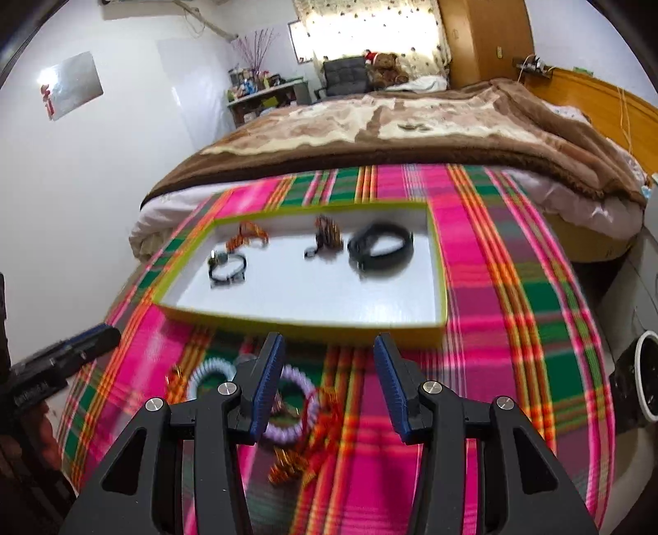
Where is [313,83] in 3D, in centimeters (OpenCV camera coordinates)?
(-13.5, -197.3, 204.6)

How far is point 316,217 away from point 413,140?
1.762 feet

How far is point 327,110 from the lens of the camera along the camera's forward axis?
1206 mm

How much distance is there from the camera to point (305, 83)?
6.465ft

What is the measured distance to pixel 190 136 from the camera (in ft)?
5.17

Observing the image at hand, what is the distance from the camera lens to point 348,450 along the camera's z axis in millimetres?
130

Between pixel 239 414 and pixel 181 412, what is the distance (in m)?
0.02

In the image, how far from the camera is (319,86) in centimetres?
206.1

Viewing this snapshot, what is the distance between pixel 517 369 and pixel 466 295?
0.08 meters

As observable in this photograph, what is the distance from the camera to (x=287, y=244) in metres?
0.29

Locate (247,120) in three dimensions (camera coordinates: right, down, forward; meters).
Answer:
(-0.793, -1.548, 2.082)

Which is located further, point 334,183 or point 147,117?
point 147,117

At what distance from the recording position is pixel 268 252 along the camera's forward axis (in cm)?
28.4

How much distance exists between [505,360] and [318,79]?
2800 mm

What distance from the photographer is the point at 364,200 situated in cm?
32.4

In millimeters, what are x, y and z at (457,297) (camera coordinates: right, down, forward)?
(108, 18, 190)

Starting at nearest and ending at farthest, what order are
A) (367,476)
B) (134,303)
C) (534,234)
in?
1. (367,476)
2. (534,234)
3. (134,303)

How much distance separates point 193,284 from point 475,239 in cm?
32.4

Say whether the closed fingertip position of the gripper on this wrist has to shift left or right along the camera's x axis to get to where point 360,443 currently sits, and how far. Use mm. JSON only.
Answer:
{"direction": "right", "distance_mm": 19}

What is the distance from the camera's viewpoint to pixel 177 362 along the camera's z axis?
0.20 m

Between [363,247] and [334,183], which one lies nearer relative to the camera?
[363,247]

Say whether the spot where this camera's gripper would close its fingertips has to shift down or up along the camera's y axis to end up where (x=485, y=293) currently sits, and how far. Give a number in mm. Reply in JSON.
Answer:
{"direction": "up", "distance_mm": 22}

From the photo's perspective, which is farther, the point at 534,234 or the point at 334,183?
the point at 334,183

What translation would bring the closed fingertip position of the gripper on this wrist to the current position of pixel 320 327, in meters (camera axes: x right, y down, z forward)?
(-0.006, -0.002, 0.038)

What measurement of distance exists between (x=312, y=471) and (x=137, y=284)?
353mm

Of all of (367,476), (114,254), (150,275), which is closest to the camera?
(367,476)

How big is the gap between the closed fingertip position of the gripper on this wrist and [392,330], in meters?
0.05
